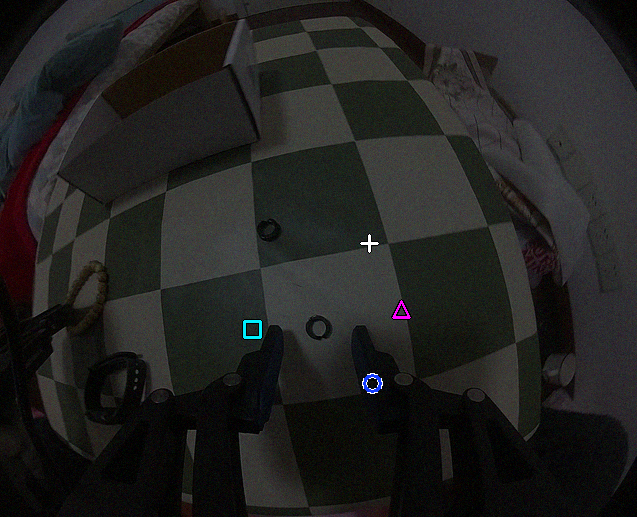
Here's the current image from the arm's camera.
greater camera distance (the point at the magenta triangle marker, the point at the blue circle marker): The point at the magenta triangle marker
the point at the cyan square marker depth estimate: 13.4 centimeters
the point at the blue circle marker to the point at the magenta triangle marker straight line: 6.3 centimeters
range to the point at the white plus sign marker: 14.0 centimeters
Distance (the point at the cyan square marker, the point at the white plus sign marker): 8.4 centimeters
